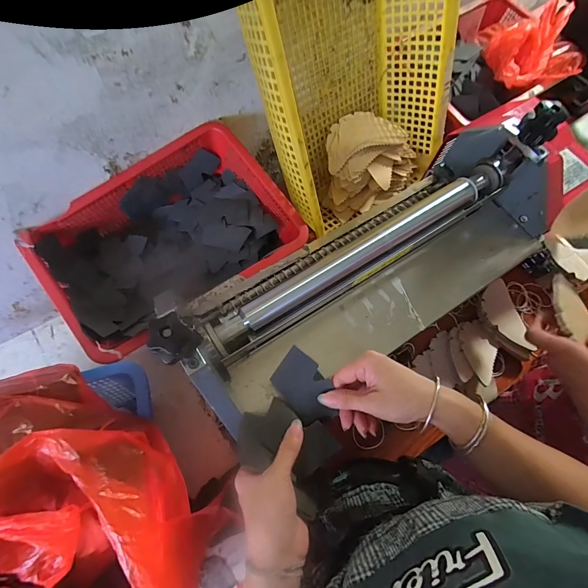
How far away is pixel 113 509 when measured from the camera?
295mm

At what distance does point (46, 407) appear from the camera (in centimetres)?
37.2

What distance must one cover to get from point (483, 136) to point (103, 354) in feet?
2.156

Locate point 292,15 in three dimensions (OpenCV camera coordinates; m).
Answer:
(-0.003, -0.436, 0.506)

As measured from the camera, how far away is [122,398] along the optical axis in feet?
1.839

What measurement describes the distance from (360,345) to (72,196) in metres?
0.519

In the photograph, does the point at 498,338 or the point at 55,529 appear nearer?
the point at 55,529

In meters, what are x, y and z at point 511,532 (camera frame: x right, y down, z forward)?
(0.140, 0.153, 0.207)

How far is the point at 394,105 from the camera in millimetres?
702

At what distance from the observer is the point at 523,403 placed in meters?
0.550

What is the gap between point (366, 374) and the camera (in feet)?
1.102

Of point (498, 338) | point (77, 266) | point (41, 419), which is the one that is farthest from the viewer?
point (498, 338)

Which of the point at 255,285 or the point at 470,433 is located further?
the point at 255,285

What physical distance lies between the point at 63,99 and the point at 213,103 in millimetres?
242

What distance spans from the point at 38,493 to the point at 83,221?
16.81 inches

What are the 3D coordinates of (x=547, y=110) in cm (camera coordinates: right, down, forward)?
(31.5, -22.7, 40.1)

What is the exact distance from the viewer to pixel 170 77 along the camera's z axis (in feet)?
1.638

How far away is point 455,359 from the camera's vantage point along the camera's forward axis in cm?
59.4

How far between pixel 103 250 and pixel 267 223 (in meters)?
0.315

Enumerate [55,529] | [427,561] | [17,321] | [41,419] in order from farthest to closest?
[17,321]
[41,419]
[55,529]
[427,561]

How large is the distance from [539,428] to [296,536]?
1.415ft

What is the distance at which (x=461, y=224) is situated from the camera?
1.629 feet

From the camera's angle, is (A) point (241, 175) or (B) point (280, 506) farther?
(A) point (241, 175)
